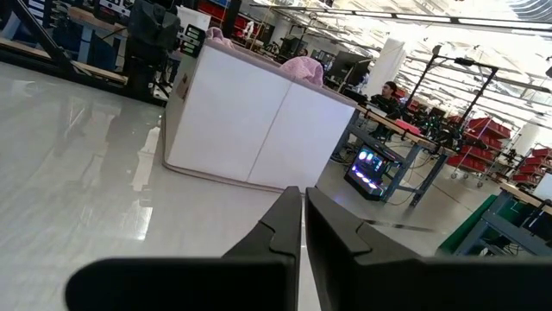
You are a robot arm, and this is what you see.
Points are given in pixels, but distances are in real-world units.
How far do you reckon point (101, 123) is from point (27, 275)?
Around 33.8 centimeters.

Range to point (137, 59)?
Approximately 65.7 centimeters.

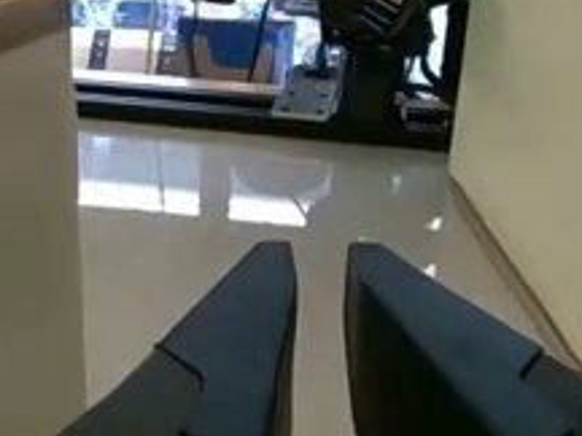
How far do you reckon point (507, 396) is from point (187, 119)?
Around 73.3 centimeters.

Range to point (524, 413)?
Approximately 6.6 centimeters.

